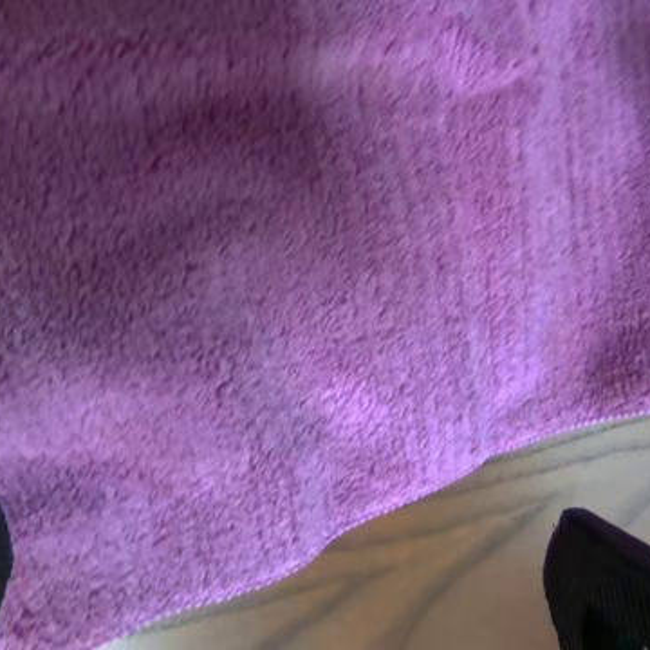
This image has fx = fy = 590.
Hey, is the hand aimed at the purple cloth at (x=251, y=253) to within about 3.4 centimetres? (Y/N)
Y
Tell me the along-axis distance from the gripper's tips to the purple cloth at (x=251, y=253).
Counting only the direction the gripper points, the purple cloth at (x=251, y=253) is ahead of the jaw tips by 75 millimetres.
